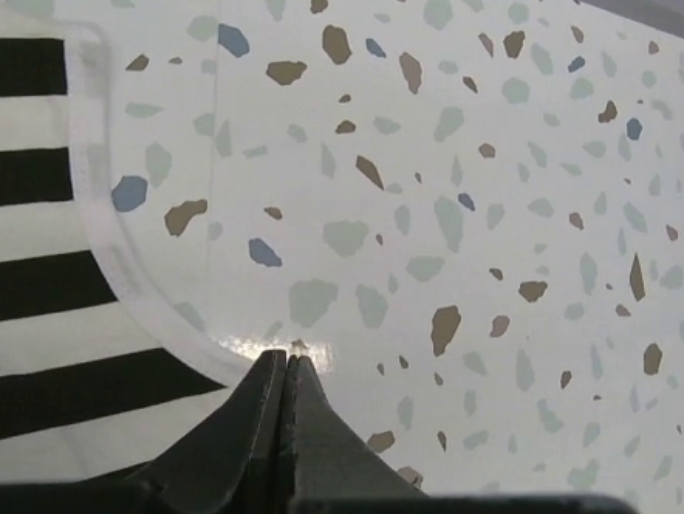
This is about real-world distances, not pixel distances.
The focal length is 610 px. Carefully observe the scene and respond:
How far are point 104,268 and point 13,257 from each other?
0.030 m

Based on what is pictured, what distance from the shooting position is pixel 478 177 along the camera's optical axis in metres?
0.304

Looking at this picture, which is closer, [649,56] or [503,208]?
[503,208]

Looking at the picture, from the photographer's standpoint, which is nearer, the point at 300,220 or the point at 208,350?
the point at 208,350

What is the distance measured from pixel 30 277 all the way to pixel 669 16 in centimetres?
42.1

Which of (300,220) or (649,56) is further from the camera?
(649,56)

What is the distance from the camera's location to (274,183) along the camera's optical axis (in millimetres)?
252

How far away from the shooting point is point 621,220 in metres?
0.347

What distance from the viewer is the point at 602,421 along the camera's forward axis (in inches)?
12.34

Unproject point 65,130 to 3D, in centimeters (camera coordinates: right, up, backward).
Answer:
(-10.1, 4.6, -21.7)

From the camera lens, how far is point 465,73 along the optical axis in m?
0.311

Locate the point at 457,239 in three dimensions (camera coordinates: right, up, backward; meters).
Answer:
(0.055, 0.008, -0.290)

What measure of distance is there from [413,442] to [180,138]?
160 mm

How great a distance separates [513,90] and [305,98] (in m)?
0.124

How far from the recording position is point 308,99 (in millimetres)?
267

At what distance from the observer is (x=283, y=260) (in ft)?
0.813

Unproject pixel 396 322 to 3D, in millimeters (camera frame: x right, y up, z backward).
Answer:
(24, -29, -267)

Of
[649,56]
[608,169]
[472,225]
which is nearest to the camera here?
[472,225]

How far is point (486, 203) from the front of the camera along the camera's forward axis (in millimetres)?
303

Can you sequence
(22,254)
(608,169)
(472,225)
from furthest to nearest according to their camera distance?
1. (608,169)
2. (472,225)
3. (22,254)

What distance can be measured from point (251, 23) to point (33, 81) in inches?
3.68

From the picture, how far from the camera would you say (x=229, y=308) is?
0.234m

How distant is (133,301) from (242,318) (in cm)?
4.2
